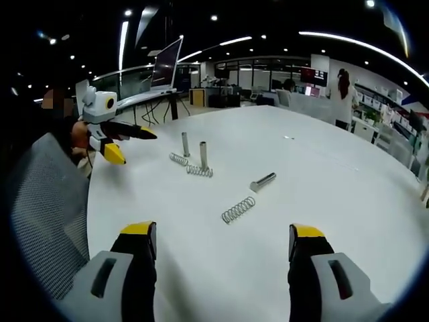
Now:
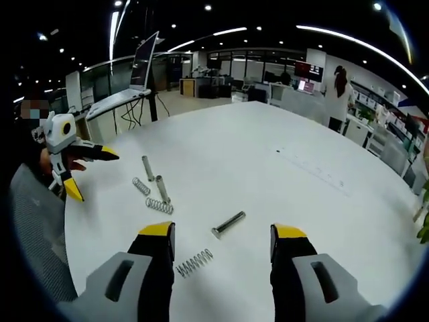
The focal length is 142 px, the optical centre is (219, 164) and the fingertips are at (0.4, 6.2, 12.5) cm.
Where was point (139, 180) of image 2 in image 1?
[176, 155]
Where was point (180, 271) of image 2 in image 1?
[224, 218]
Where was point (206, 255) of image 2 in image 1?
[248, 203]
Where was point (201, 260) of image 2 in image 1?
[243, 208]
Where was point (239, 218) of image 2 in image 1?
[271, 177]
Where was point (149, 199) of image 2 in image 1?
[189, 166]
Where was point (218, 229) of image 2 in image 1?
[257, 182]
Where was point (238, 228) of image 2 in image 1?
[272, 185]
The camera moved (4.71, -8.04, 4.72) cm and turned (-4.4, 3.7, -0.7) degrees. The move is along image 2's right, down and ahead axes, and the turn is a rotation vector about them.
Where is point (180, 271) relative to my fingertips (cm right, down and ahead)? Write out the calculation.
In image 1: (224, 218)
Lens distortion: too large to triangulate
Depth ≈ 14.4 cm
Right of the camera ≈ -5.2 cm
Down from the camera ≈ 14.3 cm
Offset = (right, down, depth) − fingertips = (-5.2, 14.3, 14.4) − (0.4, 6.2, 12.5) = (-5.6, 8.1, 1.9) cm
Is that point where the fingertips would close? no
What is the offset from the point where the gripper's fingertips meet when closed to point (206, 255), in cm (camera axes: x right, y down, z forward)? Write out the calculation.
In image 1: (248, 203)
Lens distortion: too large to triangulate
Depth ≈ 16.7 cm
Right of the camera ≈ -1.8 cm
Down from the camera ≈ 12.6 cm
Offset = (right, down, depth) − fingertips = (-1.8, 12.6, 16.7) − (0.4, 6.2, 12.5) = (-2.2, 6.4, 4.2) cm
Is that point where the fingertips would close? no
